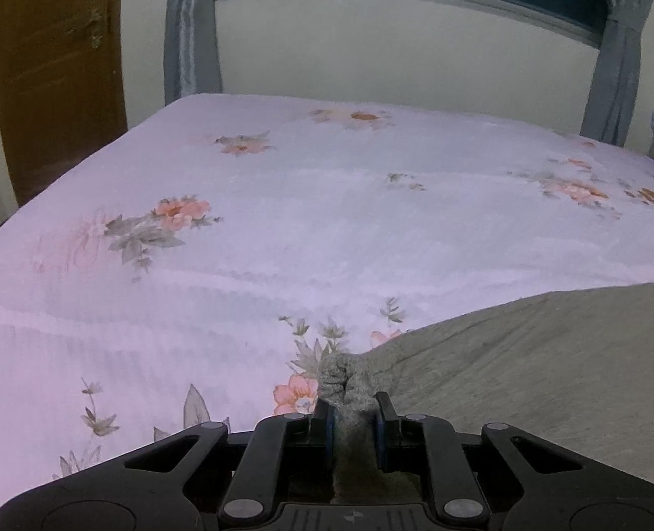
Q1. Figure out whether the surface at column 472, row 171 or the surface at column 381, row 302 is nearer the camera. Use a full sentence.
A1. Between the surface at column 381, row 302 and the surface at column 472, row 171, the one closer to the camera is the surface at column 381, row 302.

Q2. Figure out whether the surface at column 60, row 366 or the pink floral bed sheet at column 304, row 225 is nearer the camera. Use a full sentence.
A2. Between the pink floral bed sheet at column 304, row 225 and the surface at column 60, row 366, the one closer to the camera is the surface at column 60, row 366.

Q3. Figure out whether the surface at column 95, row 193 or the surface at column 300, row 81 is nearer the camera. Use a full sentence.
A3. Between the surface at column 300, row 81 and the surface at column 95, row 193, the one closer to the camera is the surface at column 95, row 193.

